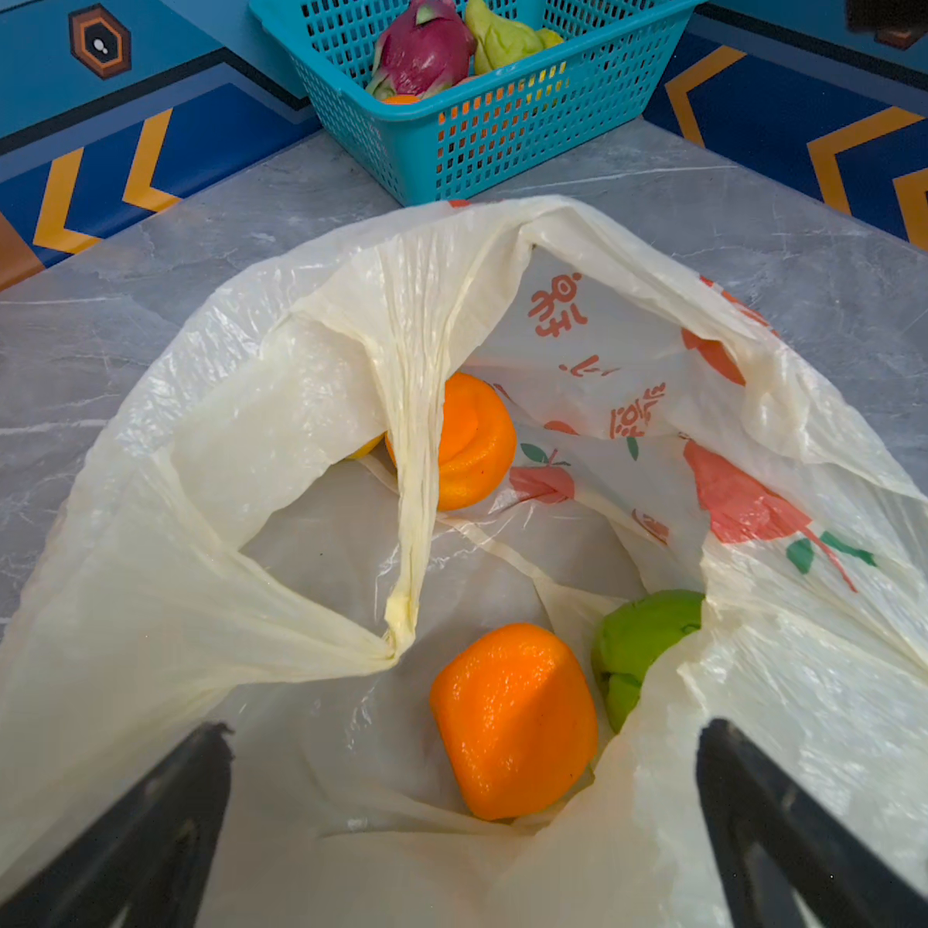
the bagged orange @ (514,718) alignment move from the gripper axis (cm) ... right: 2.2 / down: 10.2
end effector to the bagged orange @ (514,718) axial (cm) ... 8.7
